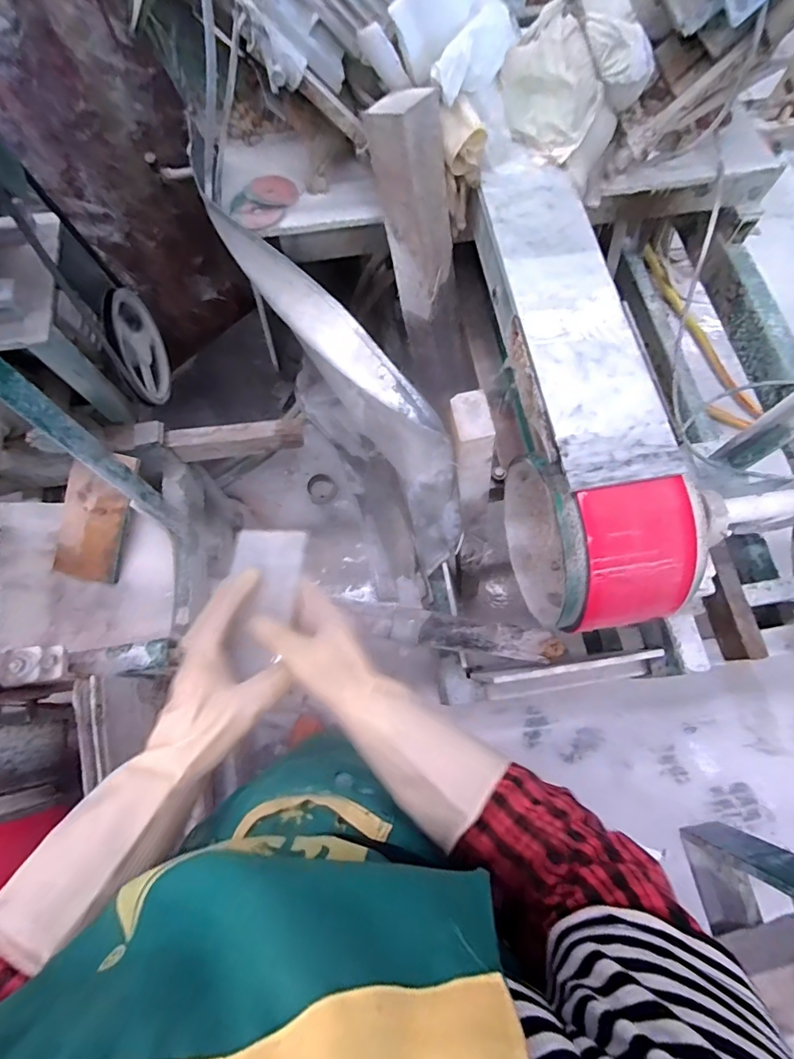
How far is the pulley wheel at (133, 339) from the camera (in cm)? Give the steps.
Edges: (118, 287), (157, 406)
True size ≈ 24.0 cm
Apparent size = √((157 − 118)² + (406 − 287)²) = 125 px
Focal length ≈ 470 px
Depth = focal length × true size / apparent size = 470 × 24.0 / 125 = 90.2 cm
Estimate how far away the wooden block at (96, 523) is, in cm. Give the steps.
Edges: (101, 478), (82, 581)
True size ≈ 20.2 cm
Apparent size = √((101 − 82)² + (581 − 478)²) = 105 px
Depth = focal length × true size / apparent size = 470 × 20.2 / 105 = 90.4 cm
